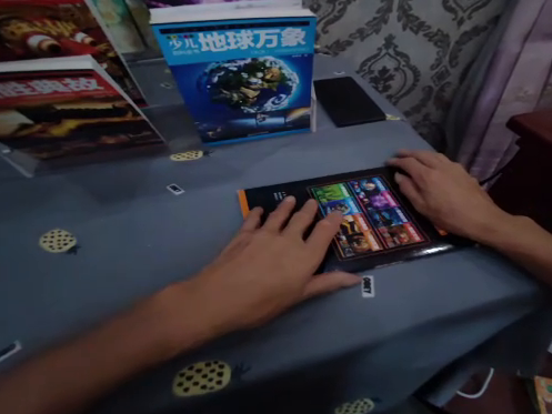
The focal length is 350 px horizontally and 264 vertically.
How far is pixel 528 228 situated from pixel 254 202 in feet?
0.855

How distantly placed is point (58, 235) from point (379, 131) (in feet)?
1.297

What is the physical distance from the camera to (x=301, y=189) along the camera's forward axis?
1.279ft

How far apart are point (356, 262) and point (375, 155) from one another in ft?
0.592

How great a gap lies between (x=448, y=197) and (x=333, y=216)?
0.112m

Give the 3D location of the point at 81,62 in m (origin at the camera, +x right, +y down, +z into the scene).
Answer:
(-0.150, -0.150, 0.272)

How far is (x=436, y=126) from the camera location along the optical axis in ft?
3.263

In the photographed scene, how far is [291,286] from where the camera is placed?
270 mm

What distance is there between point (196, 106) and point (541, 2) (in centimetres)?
78.1

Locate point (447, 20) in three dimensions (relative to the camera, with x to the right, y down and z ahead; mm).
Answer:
(376, -544, 663)

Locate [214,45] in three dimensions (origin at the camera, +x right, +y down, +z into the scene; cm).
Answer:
(-5.9, -20.4, 31.5)

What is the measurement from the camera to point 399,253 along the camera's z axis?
32.4cm

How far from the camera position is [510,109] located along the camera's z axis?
31.84 inches

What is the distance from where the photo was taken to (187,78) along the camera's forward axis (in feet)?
1.150

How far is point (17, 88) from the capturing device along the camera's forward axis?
0.979 feet

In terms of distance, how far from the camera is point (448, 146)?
1.048 m

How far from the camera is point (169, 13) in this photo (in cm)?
29.5
